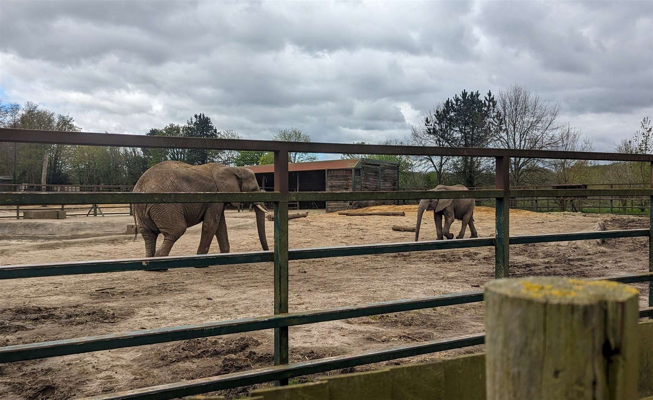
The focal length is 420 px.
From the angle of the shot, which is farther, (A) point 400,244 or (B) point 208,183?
(B) point 208,183

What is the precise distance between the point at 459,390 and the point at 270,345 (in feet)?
8.30

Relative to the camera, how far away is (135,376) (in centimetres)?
286

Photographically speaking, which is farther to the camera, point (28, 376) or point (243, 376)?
point (28, 376)

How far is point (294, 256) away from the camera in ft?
7.29

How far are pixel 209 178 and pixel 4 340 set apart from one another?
500 centimetres

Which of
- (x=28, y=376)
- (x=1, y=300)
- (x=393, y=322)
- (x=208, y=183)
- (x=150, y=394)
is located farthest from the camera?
(x=208, y=183)

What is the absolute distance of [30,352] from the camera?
1.68 metres

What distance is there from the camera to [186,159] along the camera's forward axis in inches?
1548

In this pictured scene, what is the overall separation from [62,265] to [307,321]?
112 centimetres

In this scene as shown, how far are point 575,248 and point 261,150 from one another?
9.21m

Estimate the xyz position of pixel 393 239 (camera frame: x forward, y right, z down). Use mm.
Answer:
(11727, 1852, 1089)

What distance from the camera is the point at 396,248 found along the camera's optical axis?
97.3 inches

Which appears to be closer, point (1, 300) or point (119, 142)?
point (119, 142)

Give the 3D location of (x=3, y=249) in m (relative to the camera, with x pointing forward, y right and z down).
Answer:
(9.09, -6.97, 1.06)

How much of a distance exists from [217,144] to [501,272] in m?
2.01

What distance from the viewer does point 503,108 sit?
3584 cm

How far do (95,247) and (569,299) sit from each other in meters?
10.7

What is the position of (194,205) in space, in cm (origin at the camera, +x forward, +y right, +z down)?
(825, -258, 11)

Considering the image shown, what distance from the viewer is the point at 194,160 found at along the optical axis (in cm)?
4025

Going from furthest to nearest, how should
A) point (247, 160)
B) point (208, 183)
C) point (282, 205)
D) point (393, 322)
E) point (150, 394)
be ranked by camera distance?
point (247, 160), point (208, 183), point (393, 322), point (282, 205), point (150, 394)

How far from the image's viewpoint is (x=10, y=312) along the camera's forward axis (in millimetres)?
4578

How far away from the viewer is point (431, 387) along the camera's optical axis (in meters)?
1.20
